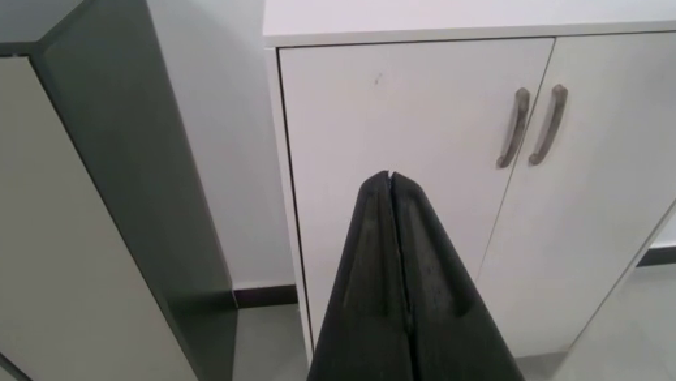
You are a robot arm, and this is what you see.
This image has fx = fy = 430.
The estimated distance from the surface at [585, 68] to the surface at [112, 376] is 71.6 cm.
Measured point to point, the surface at [180, 368] and the surface at [477, 128] are 54.1 cm apart.
Looking through the camera, the surface at [257, 16] is about 56.1 cm away.
The camera is separated from the surface at [477, 128] by 39.6 cm.
As the crow flies, the surface at [110, 208] to the surface at [293, 93] is 22.2 cm.
Along the camera's viewing axis, the surface at [585, 68] is 36.2 cm out.
Taking the surface at [293, 93] as the reference, the surface at [112, 376] is farther away by 27.3 cm.
The front-to-back separation from the surface at [110, 208] back to the surface at [180, 368] is 20.6 cm.
